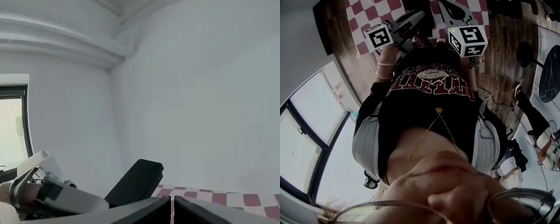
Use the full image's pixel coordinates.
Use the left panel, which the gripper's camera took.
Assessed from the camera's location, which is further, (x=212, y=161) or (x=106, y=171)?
(x=106, y=171)

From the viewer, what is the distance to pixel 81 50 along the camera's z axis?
4.201 feet

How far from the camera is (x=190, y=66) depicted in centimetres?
102.0

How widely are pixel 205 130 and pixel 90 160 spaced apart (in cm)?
133.6

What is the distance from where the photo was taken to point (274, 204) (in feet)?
0.49

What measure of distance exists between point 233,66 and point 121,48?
121.3 cm

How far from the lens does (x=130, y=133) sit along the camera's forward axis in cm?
153.5

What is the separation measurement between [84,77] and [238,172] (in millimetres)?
2003

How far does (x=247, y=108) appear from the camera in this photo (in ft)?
2.26

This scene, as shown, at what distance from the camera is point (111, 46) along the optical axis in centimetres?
135.6

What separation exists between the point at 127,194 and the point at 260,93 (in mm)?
1092

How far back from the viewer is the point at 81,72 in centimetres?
150.8

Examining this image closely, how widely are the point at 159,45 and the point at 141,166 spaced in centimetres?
138.4

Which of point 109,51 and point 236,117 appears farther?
point 109,51

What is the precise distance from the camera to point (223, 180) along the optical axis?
30.26 inches

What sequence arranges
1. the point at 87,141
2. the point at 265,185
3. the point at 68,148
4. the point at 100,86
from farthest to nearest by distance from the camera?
the point at 100,86, the point at 87,141, the point at 68,148, the point at 265,185

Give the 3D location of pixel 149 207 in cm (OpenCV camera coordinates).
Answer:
(0.3, 7.2, 7.2)

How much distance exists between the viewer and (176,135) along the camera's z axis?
1110 mm

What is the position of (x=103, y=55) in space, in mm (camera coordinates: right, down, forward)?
(-457, -699, 1463)

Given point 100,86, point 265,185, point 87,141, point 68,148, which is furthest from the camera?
point 100,86

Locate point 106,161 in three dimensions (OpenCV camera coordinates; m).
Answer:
(-0.471, 0.628, 1.498)

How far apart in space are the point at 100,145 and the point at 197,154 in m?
1.19

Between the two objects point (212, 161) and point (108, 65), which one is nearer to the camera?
point (212, 161)
